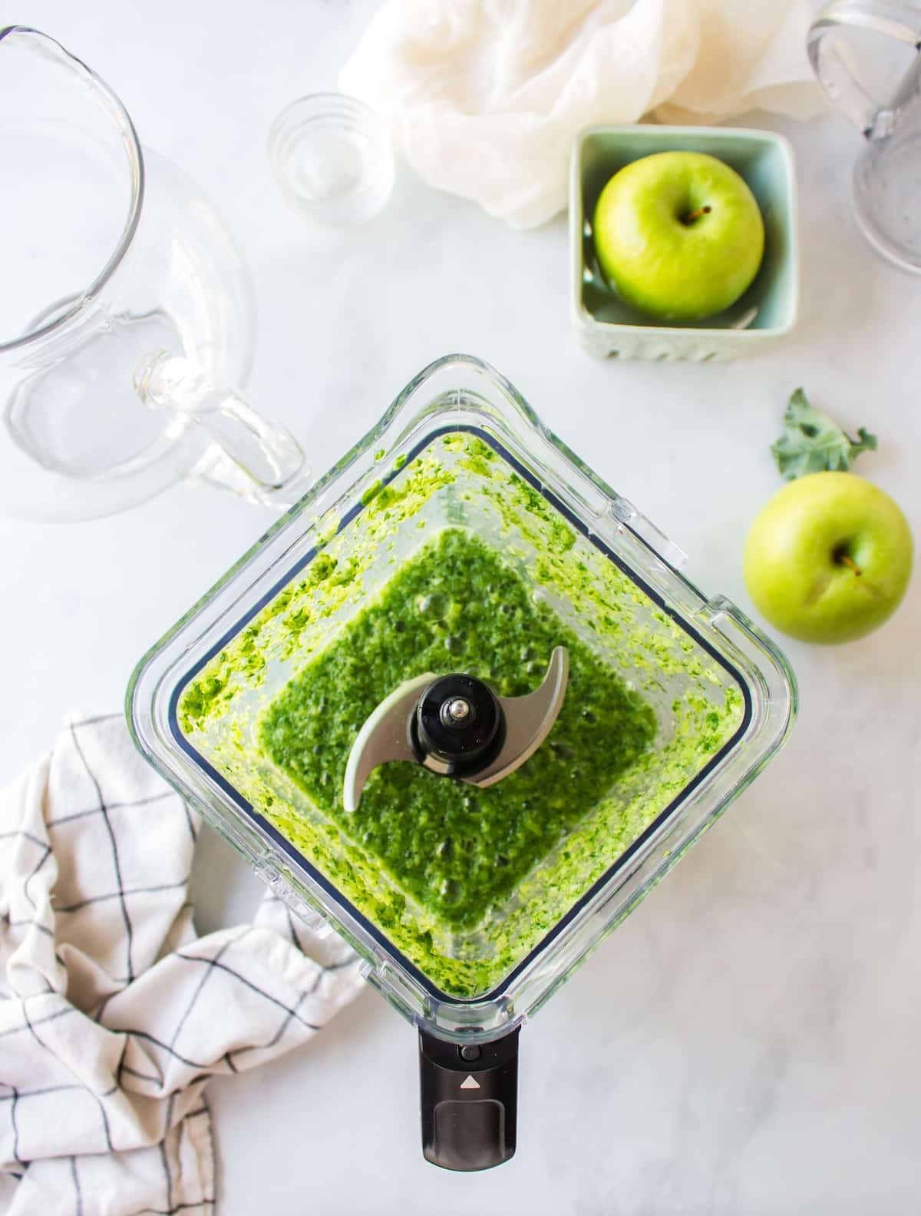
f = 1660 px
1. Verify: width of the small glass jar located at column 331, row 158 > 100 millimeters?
no
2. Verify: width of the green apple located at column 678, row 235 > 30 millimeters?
yes
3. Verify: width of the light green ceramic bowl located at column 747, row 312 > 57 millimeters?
yes
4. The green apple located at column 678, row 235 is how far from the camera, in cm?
The estimated depth of the green apple located at column 678, row 235 from the camera is 67.2 centimeters.
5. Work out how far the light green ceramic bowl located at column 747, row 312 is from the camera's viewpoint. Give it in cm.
The distance between the lens and the light green ceramic bowl located at column 747, row 312 is 72.0 centimeters.
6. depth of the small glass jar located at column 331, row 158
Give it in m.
Looking through the camera, the small glass jar located at column 331, row 158 is about 0.735 meters away.
